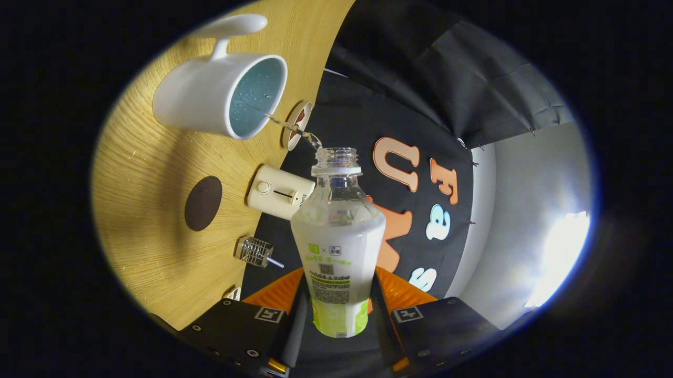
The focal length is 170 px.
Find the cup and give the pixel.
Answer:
(221, 97)

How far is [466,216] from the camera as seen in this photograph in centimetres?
94.9

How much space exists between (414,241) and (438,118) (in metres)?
0.882

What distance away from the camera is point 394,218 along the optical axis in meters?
0.742

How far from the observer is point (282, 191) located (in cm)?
38.8

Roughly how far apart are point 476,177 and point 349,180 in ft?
4.819

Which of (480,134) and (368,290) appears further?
(480,134)

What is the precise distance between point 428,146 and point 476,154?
0.690 m

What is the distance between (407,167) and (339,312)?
0.834 metres

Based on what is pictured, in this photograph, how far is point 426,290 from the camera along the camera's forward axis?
770 mm

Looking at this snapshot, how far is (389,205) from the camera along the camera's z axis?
74.7 centimetres

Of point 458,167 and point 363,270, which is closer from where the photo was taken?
point 363,270

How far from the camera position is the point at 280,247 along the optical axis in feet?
1.963

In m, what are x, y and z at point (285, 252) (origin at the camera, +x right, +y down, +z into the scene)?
(-0.210, 0.247, 0.601)

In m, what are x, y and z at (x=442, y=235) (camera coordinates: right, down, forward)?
(0.583, 0.261, 0.843)

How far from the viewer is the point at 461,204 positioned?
938mm

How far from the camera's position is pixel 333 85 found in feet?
2.479
